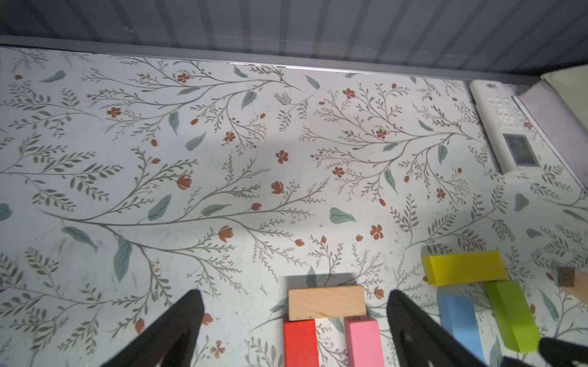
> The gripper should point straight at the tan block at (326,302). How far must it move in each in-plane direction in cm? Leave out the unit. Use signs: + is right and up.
[3.2, -9.8]
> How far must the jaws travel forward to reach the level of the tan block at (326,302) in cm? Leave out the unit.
6.6
